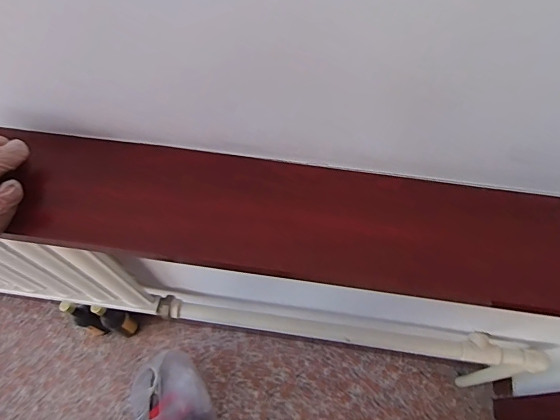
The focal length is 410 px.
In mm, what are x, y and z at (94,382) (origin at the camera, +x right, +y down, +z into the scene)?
(-539, 503, 1199)

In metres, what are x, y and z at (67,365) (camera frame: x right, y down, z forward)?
(-0.634, 0.465, 1.224)

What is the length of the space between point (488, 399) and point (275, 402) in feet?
2.03

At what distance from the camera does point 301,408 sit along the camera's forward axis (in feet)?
3.90

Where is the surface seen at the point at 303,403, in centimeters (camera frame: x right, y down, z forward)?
(6.9, 56.3, 119.7)

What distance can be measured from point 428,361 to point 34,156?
3.883ft

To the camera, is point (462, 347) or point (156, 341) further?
point (156, 341)

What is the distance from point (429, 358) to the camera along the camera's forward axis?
1.23m

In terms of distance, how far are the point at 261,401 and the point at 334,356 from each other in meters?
0.25

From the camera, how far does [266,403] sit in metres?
1.19

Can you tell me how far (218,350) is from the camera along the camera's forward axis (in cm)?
124.9

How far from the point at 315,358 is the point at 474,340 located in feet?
1.69

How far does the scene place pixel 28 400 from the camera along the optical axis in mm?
1178

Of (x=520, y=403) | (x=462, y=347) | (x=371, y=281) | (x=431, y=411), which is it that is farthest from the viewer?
(x=431, y=411)

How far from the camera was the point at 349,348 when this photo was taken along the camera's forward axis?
49.63 inches

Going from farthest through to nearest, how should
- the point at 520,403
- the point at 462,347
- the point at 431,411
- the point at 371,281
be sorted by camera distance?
1. the point at 431,411
2. the point at 520,403
3. the point at 462,347
4. the point at 371,281

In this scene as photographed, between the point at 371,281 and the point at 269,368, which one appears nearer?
the point at 371,281

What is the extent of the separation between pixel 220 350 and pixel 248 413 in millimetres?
193

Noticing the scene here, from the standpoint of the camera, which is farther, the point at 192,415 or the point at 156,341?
the point at 156,341

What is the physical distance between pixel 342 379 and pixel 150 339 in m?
0.59

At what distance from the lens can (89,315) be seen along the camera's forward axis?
1102 mm

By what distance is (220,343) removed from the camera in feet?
4.13

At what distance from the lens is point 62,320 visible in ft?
4.18
